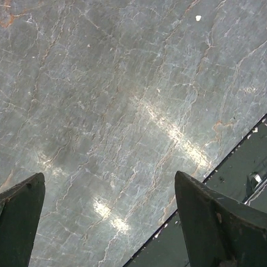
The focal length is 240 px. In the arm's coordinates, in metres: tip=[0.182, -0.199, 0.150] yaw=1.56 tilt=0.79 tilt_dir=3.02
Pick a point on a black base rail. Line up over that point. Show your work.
Black base rail: pixel (256, 184)
Where the gripper would land: (97, 155)
Gap right in the image ~ 0.211 m
Gap up in the image ~ -0.043 m
Image right, in the arm's axes = (cos(yaw), sin(yaw)) = (cos(1.56), sin(1.56)) = (0.011, 1.000)
Image up, in the arm's axes = (-sin(yaw), cos(yaw)) = (-1.000, 0.011)
Move = gap right * image right + gap up * image up = 0.211 * (0.011, 1.000) + (-0.043) * (-1.000, 0.011) = (0.045, 0.211) m
Target = tip + move = (0.182, -0.199) + (0.045, 0.211) = (0.227, 0.012) m
Length of the move = sqrt(0.045**2 + 0.211**2) = 0.216 m
Lined up before the move (within 0.02 m)? 0.216 >= 0.02, so no
